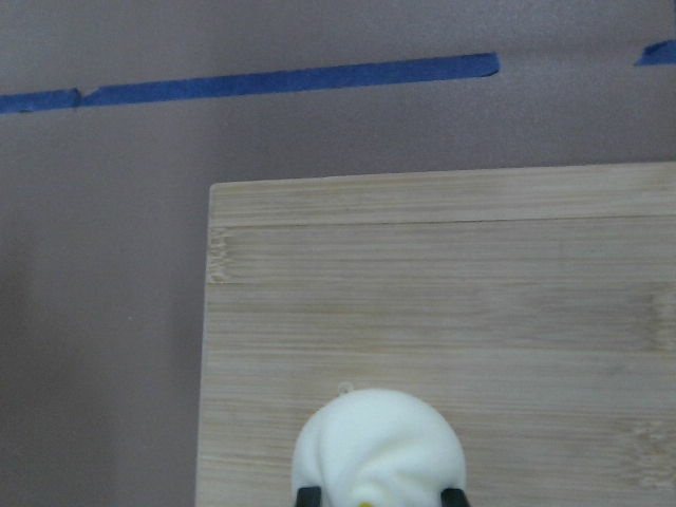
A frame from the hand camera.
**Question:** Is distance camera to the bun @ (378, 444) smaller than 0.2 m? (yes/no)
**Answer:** yes

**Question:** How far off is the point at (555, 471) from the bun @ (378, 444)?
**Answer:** 0.064 m

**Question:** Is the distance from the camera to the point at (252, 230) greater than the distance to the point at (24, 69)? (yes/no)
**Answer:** no

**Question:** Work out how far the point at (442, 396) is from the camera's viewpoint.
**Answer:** 0.174 m

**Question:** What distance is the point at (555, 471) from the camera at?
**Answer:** 0.163 m

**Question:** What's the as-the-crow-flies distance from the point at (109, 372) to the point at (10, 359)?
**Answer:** 0.053 m

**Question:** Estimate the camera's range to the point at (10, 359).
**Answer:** 0.228 m

